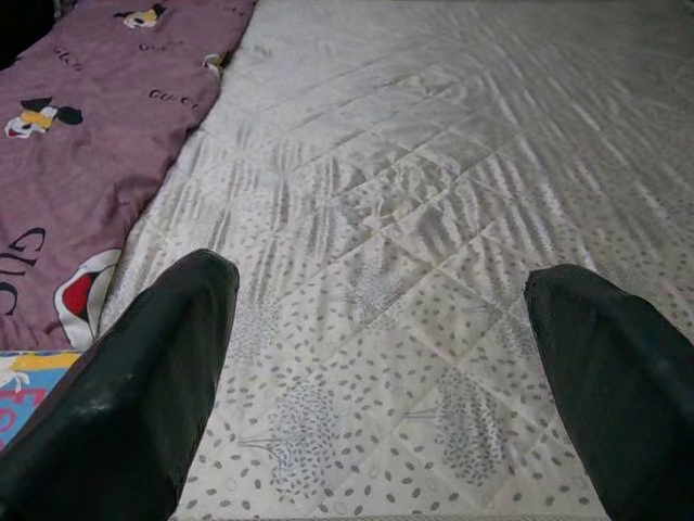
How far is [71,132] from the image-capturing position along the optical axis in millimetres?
719

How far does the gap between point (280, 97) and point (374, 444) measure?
2.213ft

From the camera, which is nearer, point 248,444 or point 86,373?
point 86,373

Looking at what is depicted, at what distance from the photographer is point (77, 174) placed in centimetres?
62.8

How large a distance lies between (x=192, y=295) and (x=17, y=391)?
1.474ft

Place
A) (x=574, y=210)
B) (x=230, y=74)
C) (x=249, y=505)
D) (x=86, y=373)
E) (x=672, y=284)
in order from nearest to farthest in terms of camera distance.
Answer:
(x=86, y=373) < (x=249, y=505) < (x=672, y=284) < (x=574, y=210) < (x=230, y=74)

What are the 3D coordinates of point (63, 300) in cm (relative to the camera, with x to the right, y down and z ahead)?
(-30.5, 4.7, 47.6)

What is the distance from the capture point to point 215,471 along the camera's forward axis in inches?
15.05

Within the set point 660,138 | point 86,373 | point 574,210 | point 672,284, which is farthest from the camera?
point 660,138

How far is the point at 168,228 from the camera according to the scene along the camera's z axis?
595 mm

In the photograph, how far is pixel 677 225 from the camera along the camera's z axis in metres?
0.61

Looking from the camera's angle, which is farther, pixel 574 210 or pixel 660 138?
pixel 660 138

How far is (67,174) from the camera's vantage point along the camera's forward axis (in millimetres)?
630

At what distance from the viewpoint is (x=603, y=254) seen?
562mm

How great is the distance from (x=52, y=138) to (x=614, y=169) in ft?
2.94

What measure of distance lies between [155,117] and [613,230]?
727 millimetres

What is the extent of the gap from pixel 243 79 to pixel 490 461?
819mm

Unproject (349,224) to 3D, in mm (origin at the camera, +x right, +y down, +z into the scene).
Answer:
(4, -44, 600)

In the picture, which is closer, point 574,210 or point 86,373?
point 86,373

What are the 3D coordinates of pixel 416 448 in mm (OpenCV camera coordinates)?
(62, 172, 395)

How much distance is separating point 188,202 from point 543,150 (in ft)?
1.87

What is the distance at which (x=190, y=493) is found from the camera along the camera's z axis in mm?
370

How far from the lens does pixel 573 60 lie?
3.250ft
